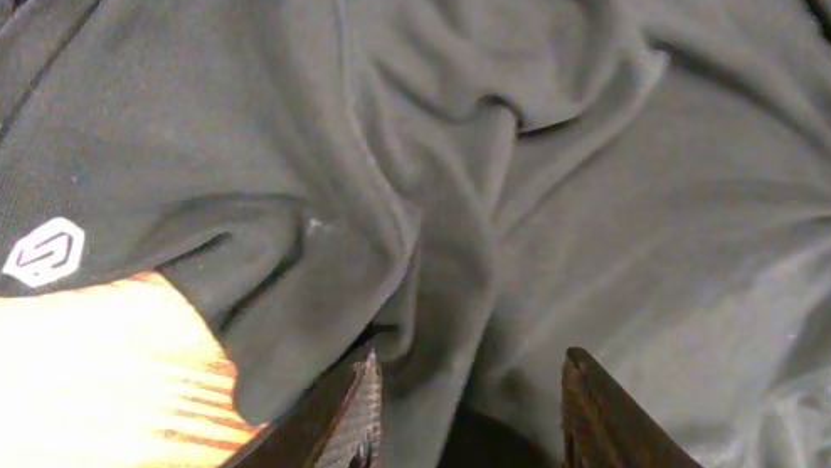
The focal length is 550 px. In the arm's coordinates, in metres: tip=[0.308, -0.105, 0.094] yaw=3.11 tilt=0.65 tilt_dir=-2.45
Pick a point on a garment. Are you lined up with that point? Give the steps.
Garment: pixel (471, 118)
Spot straight below the gripper: (314, 263)
Gap right in the picture ≈ 0.065 m
Gap up in the picture ≈ 0.054 m
Picture right, in the arm's axes = (cos(yaw), sin(yaw)) = (cos(3.11), sin(3.11)) = (-1.000, 0.032)
Picture up, in the arm's axes = (-sin(yaw), cos(yaw)) = (-0.032, -1.000)
Move = gap right * picture right + gap up * picture up = 0.065 * (-1.000, 0.032) + 0.054 * (-0.032, -1.000) = (-0.067, -0.052) m
Target = tip + move = (0.308, -0.105) + (-0.067, -0.052) = (0.241, -0.157) m
Distance to move = sqrt((-0.067)^2 + (-0.052)^2) = 0.085 m
Lined up (within 0.02 m)? 0.085 >= 0.02, so no
